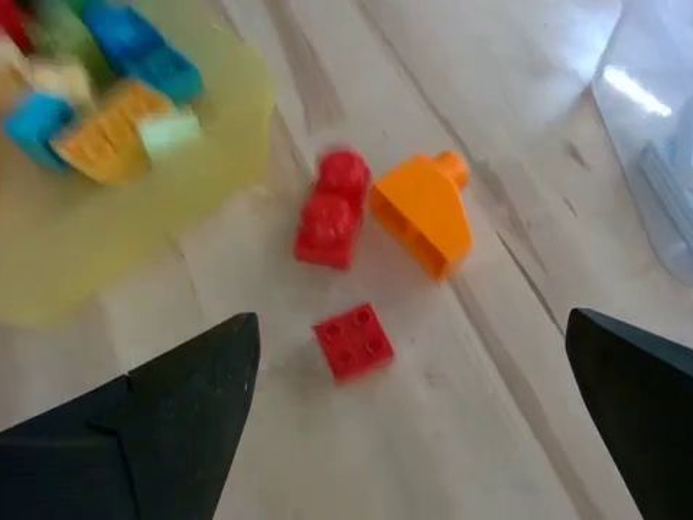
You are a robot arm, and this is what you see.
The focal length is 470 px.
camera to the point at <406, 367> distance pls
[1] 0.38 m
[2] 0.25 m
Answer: [2] 0.25 m
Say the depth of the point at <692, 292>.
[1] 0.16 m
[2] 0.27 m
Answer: [2] 0.27 m
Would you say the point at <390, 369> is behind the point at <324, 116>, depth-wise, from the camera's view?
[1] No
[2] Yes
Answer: [1] No
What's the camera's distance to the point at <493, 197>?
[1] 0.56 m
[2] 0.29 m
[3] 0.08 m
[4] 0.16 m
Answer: [2] 0.29 m
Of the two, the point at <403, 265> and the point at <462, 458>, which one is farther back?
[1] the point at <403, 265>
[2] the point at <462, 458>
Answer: [1] the point at <403, 265>
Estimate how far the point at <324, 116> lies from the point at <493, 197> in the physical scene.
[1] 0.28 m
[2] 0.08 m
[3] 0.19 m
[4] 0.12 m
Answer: [4] 0.12 m
